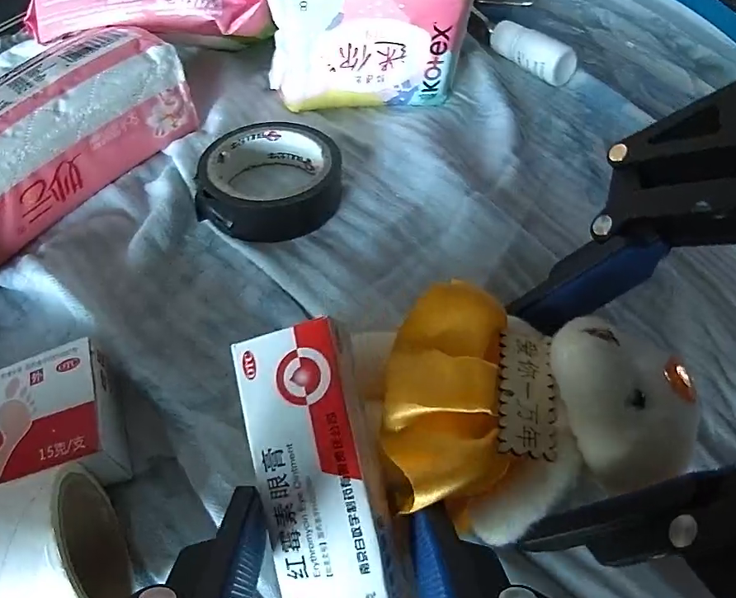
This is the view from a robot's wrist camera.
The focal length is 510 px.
point [377, 228] distance to camera: 18.8 cm
point [409, 595] depth (from camera): 11.2 cm
point [377, 228]–point [553, 196] distance: 8.0 cm
point [634, 23] depth: 36.9 cm
estimated depth of point [724, 406]: 15.2 cm
point [356, 186]–point [496, 153] distance: 6.9 cm
3D dist point [409, 595] to point [724, 406]: 13.4 cm
